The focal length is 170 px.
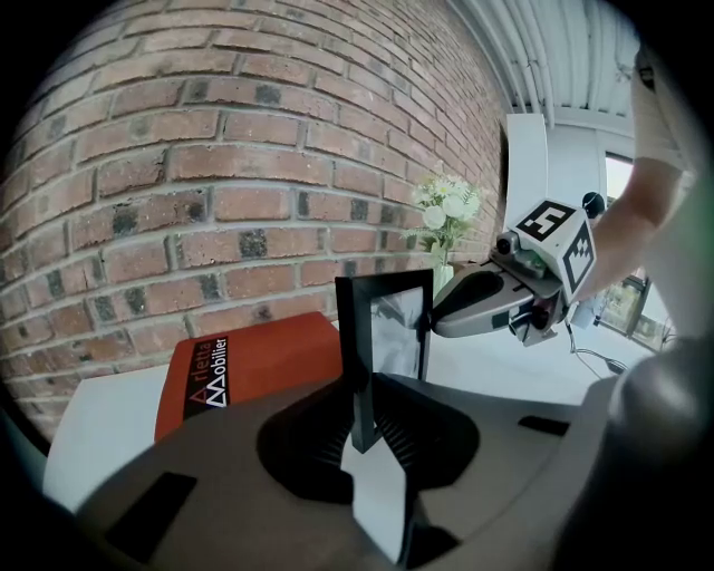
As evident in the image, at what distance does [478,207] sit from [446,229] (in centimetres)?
10.3

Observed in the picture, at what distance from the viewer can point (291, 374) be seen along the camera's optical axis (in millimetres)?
177

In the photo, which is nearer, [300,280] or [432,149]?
[300,280]

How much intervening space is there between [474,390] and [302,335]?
27.2 centimetres

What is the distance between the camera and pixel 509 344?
0.293 meters

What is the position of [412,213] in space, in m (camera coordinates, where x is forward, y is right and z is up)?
(0.408, 0.140, 0.196)

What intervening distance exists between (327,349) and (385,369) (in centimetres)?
12.6

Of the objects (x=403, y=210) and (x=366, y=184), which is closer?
(x=366, y=184)

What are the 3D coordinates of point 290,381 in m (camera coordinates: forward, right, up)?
(0.166, -0.076, -0.105)

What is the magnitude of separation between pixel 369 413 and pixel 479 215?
97.0 centimetres

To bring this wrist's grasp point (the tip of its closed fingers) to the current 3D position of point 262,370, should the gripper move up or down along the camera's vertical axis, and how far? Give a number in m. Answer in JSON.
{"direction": "down", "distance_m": 0.045}

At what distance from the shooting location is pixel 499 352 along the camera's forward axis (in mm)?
268

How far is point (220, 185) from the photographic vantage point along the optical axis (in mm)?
168

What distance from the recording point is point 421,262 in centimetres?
49.8

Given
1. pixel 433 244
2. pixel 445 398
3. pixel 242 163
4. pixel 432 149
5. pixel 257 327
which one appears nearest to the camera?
pixel 445 398

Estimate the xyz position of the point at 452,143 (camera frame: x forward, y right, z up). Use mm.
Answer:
(423, 318, 495)

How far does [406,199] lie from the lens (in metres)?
0.380

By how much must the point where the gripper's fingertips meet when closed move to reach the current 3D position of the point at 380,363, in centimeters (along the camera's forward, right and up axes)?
(0.5, 0.8, -0.1)

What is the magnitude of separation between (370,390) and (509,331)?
0.442m

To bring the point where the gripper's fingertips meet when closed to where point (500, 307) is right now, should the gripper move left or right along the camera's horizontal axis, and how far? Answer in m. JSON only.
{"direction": "right", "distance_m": 0.124}

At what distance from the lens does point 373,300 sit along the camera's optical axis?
0.107 metres

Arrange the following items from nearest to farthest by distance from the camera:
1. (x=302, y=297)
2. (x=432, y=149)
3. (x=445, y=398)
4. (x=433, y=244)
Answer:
(x=445, y=398), (x=302, y=297), (x=433, y=244), (x=432, y=149)

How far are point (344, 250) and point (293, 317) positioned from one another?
15.9 centimetres

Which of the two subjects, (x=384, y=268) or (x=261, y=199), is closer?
(x=261, y=199)

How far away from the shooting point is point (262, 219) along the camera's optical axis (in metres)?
0.220

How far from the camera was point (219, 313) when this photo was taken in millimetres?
218

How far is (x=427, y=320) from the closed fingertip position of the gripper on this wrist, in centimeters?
8.0
